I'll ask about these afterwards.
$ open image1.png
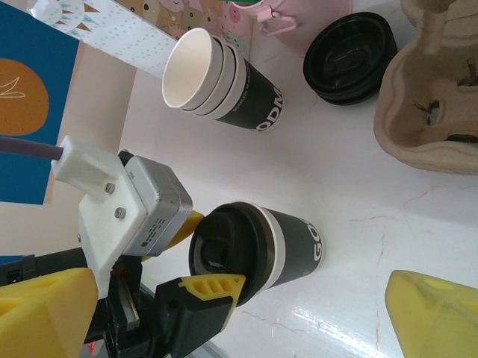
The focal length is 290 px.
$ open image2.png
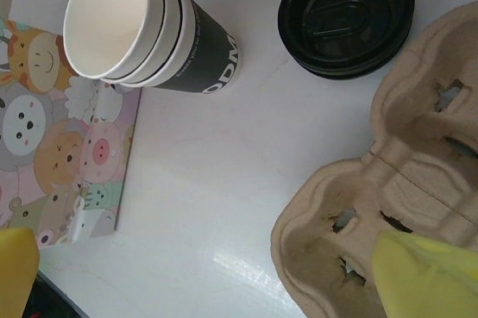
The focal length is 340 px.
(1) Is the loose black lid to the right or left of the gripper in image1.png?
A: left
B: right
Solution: B
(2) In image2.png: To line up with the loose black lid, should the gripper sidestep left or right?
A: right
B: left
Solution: A
